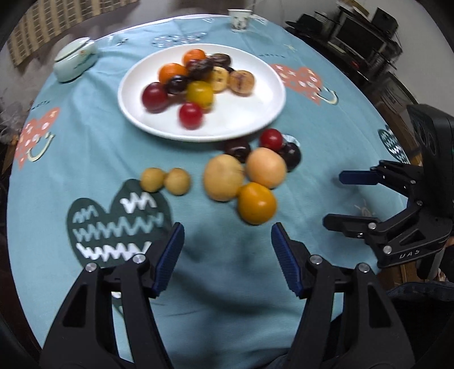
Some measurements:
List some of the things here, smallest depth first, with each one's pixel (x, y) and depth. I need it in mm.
beige round fruit: [224, 176]; 155 mm
orange fruit: [256, 204]; 156 mm
beige round fruit: [152, 179]; 164 mm
beige round fruit: [177, 182]; 166 mm
beige round fruit: [264, 167]; 169 mm
dark purple fruit: [291, 153]; 190 mm
red fruit: [190, 114]; 191 mm
dark purple fruit: [240, 148]; 191 mm
dark purple fruit: [201, 70]; 191 mm
dark purple fruit: [178, 84]; 192 mm
red fruit: [155, 98]; 192 mm
red fruit: [271, 139]; 199 mm
orange fruit: [168, 71]; 200 mm
beige round fruit: [219, 79]; 223 mm
white oval plate: [231, 116]; 229 mm
orange fruit: [197, 54]; 238 mm
dark purple fruit: [223, 60]; 255 mm

